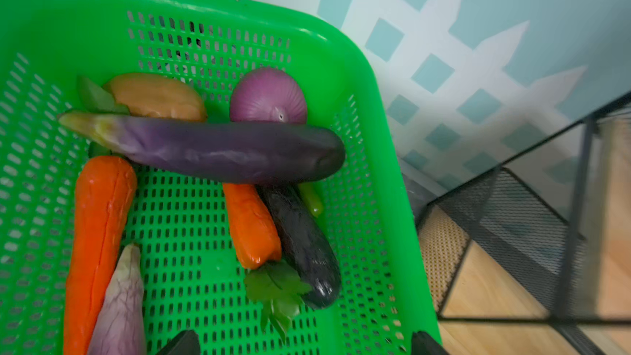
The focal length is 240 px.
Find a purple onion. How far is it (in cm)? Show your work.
Pixel: (268, 96)
Edges: (232, 93), (304, 96)
Apparent size = √((304 - 232)² + (96 - 93)²) = 72 px
Real size ≈ 6.4 cm
Distance from the camera = focal length · real size / apparent size = 240 · 6.4 / 72 = 21.3 cm
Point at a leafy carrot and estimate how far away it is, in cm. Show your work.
Pixel: (251, 226)
Edges: (229, 229), (271, 216)
Apparent size = √((271 - 229)² + (229 - 216)²) = 44 px
Real size ≈ 3.5 cm
Distance from the camera = focal length · real size / apparent size = 240 · 3.5 / 44 = 19.1 cm
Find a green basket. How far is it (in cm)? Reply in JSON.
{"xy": [364, 72], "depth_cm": 21.4}
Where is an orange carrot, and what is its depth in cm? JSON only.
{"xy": [100, 238], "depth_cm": 17.5}
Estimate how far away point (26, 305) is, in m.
0.146
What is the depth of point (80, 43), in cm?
18.5
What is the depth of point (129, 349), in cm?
15.5
